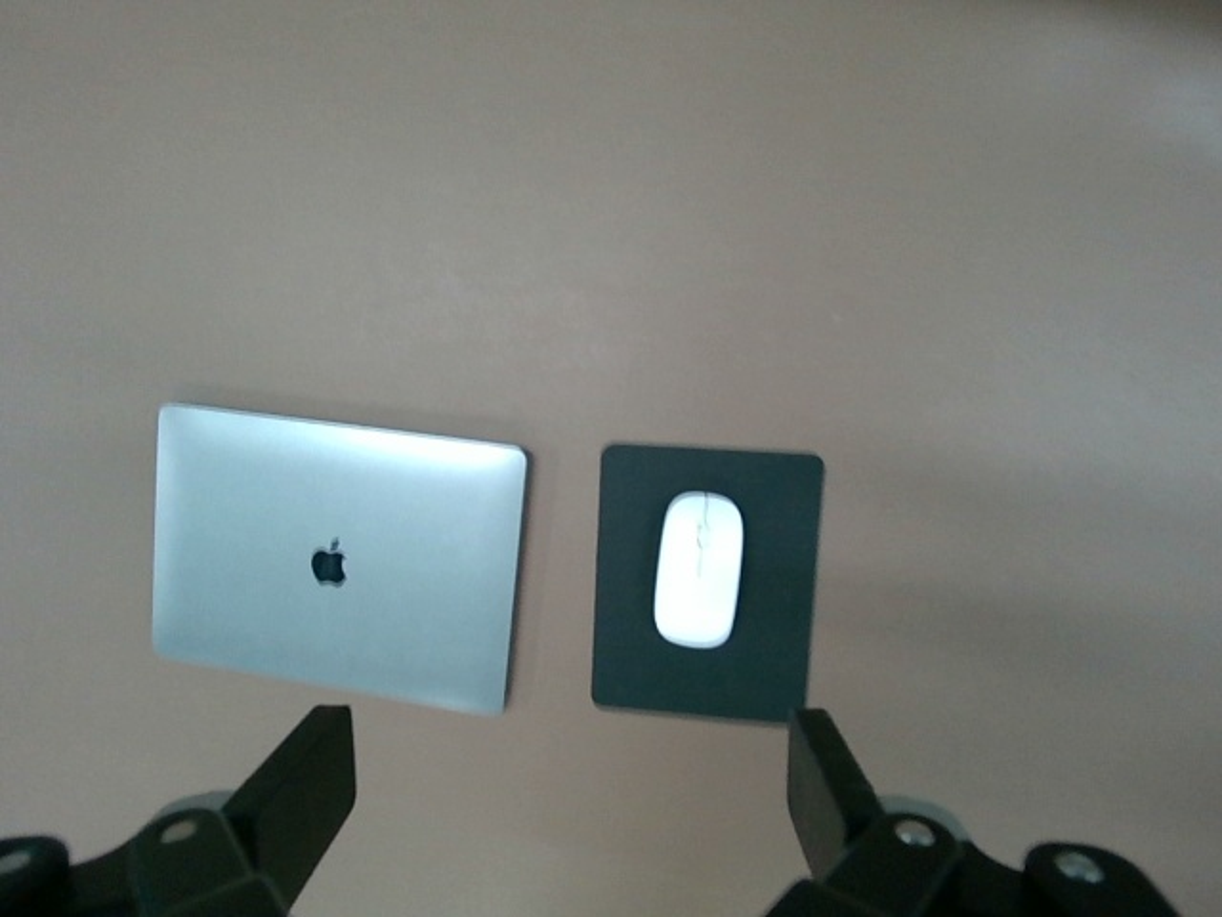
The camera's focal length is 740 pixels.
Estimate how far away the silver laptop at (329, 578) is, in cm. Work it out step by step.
Actual size ≈ 21.1 cm
Edges: (316, 683), (349, 427)
Apparent size = √((349 − 316)² + (683 − 427)²) = 258 px
Distance = focal length × actual size / apparent size = 740 × 21.1 / 258 = 60.5 cm
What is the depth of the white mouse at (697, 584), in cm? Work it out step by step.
Actual size ≈ 11.3 cm
Edges: (691, 646), (706, 494)
Apparent size = √((706 − 691)² + (646 − 494)²) = 153 px
Distance = focal length × actual size / apparent size = 740 × 11.3 / 153 = 54.7 cm
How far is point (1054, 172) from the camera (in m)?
0.502
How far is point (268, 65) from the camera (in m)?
0.559
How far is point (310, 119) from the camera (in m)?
0.560
